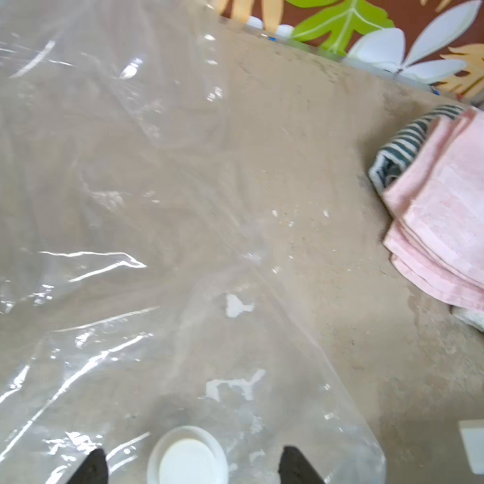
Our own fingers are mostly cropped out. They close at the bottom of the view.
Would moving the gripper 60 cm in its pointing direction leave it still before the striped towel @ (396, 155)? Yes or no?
No

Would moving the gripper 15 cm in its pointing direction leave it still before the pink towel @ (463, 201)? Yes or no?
Yes

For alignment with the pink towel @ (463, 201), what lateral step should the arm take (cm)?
30.6 to the right

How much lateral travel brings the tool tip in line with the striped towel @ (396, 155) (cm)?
23.7 to the right

